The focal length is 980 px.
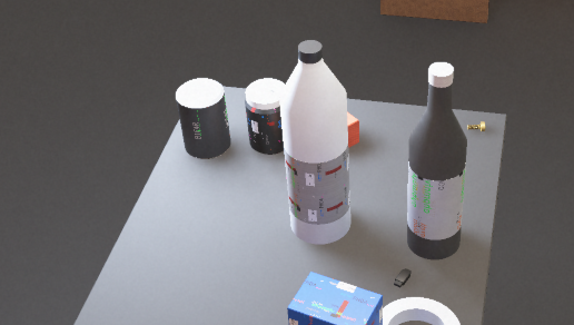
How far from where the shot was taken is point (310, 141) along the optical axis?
127.6 cm

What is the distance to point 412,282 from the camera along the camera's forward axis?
4.382 ft

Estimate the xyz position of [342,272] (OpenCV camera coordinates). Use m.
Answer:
(0.076, 0.152, 1.359)

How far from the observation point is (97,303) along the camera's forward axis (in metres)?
1.348

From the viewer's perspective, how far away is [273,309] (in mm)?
1317

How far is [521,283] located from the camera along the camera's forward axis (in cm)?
236.7

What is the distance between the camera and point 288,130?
4.213ft

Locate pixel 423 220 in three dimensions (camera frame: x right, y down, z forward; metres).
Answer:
(0.185, 0.079, 1.320)

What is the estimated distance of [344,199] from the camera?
1.368 metres

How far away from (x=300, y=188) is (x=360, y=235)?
0.132 meters

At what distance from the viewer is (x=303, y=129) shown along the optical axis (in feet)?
4.151

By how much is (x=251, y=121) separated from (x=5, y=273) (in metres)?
1.241

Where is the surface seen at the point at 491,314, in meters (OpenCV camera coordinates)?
(0.484, 0.360, 2.302)

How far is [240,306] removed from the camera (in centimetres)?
132.5
